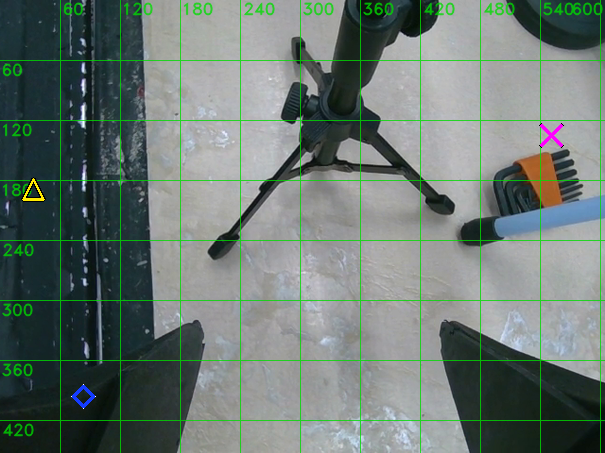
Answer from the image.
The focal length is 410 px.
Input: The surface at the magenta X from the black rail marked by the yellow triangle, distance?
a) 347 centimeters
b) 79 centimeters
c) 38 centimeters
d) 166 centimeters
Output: c) 38 centimeters
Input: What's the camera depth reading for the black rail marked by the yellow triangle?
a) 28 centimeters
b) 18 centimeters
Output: a) 28 centimeters
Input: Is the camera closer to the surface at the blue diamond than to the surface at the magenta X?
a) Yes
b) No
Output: a) Yes
